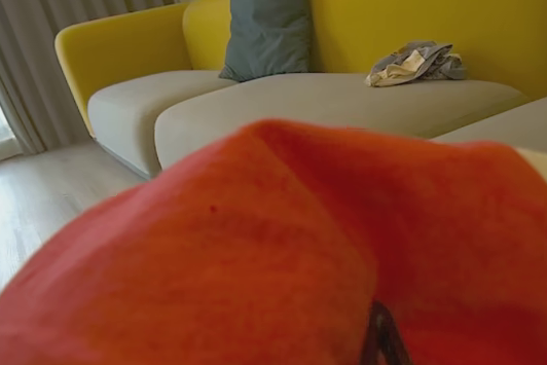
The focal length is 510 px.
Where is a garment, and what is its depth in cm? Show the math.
Location: (426, 60)
Opposite edges: (375, 66), (461, 58)
Size in pixels = √((461 - 375)² + (66 - 58)²) = 86 px
Physical size ≈ 19.0 cm
Distance = focal length × physical size / size in pixels = 510 × 19.0 / 86 = 112.7 cm
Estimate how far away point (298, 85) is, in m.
1.337
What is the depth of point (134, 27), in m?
2.508
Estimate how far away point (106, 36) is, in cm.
246.7
